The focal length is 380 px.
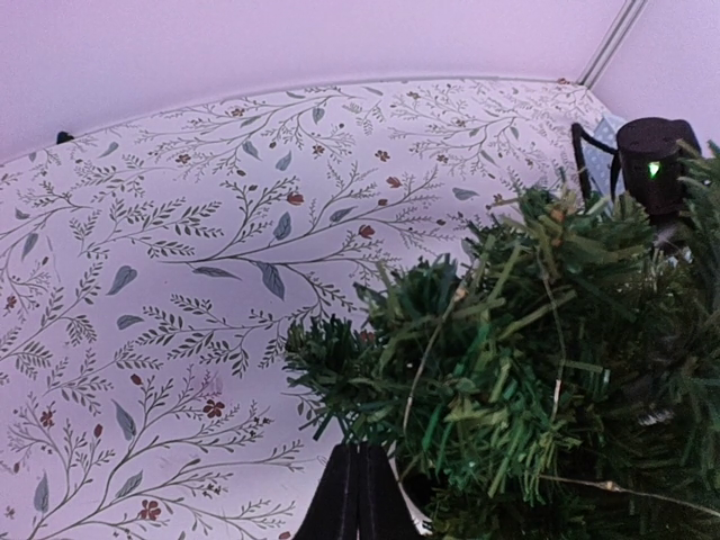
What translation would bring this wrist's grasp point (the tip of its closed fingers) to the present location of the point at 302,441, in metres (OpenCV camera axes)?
(-0.039, 0.073, 0.156)

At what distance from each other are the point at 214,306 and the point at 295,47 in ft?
1.094

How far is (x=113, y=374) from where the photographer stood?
242 mm

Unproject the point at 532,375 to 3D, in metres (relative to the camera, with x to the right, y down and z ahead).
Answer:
(0.046, 0.029, 0.090)

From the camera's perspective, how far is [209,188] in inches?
13.54

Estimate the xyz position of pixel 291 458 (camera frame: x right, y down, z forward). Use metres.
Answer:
(-0.045, 0.135, 0.242)

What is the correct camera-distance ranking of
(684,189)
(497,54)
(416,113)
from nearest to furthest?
(684,189)
(416,113)
(497,54)

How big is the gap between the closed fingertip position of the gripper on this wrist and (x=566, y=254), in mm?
80

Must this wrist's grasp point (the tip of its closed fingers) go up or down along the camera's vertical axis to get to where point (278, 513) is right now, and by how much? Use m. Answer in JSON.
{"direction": "down", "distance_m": 0.117}

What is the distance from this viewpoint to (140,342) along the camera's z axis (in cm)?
25.9

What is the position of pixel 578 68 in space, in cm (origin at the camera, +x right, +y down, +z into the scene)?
(49.5, -43.9, 68.0)

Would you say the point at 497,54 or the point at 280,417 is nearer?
the point at 280,417

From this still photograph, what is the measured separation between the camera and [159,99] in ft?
1.284

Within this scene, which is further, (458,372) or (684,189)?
(684,189)

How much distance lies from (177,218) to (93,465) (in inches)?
8.64

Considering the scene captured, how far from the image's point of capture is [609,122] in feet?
1.439

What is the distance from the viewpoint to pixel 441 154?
17.03 inches

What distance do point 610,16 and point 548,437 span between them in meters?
0.874

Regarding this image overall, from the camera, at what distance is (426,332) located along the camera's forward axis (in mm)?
95

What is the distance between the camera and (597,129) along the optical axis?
46.2 centimetres

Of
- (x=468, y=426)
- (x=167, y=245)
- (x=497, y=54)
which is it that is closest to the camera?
(x=468, y=426)

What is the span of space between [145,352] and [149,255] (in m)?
0.086

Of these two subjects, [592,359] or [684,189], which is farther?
[684,189]

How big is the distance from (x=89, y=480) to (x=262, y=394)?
151 mm

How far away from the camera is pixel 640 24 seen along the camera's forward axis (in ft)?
1.781

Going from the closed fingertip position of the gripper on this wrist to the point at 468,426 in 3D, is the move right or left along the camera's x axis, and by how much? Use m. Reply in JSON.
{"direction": "right", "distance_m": 0.028}

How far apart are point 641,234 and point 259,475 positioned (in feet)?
0.847
